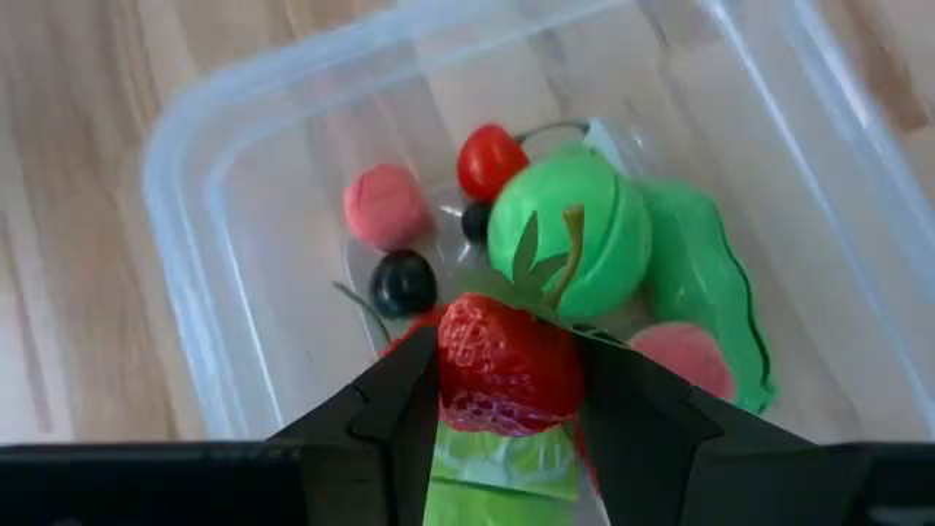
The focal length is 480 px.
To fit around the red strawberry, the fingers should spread 0.027 m.
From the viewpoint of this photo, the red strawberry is 0.085 m away.
